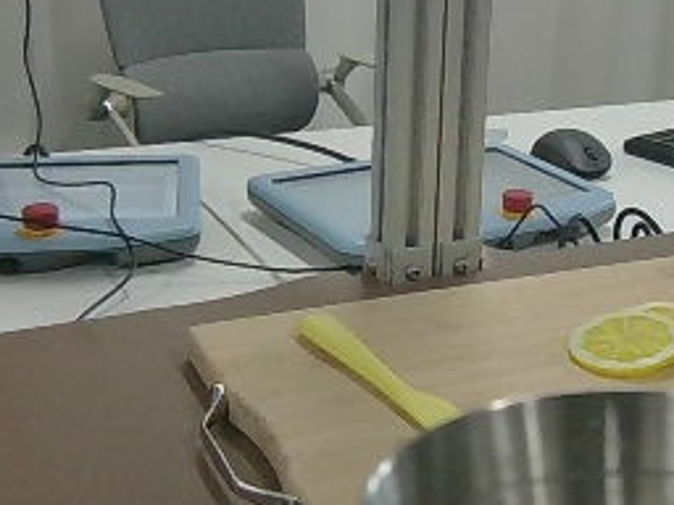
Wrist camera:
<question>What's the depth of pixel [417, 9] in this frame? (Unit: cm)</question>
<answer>67.1 cm, roughly.</answer>
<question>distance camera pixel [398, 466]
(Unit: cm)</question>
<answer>Approximately 20.0 cm.</answer>
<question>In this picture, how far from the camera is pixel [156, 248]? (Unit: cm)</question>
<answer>103.9 cm from the camera.</answer>
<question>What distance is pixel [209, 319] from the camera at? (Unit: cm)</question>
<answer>68.7 cm from the camera.</answer>
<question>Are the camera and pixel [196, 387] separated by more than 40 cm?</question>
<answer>yes</answer>
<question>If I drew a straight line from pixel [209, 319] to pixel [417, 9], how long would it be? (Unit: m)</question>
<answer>Just about 0.205 m.</answer>
